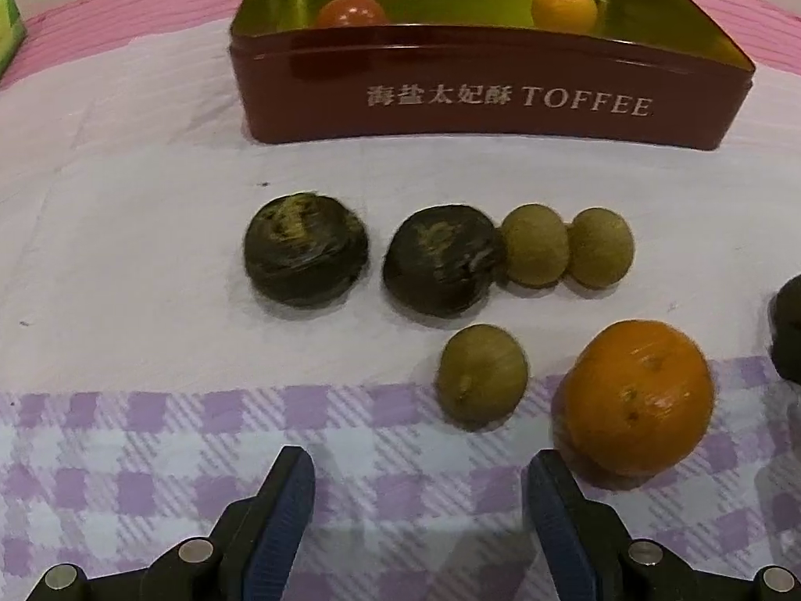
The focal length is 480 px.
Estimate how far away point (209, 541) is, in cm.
7.7
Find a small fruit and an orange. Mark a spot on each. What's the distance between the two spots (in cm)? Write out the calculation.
Small fruit: at (483, 369), depth ≈ 11.8 cm
Orange: at (639, 390), depth ≈ 10.5 cm
Difference across the image ≈ 3.6 cm
Depth difference = 11.8 − 10.5 = 1.3 cm
Straight-line distance = √(difference across the image² + depth difference²) = √(3.6² + 1.3²) = 3.8 cm
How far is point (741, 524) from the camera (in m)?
0.12
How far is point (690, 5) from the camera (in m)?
0.19
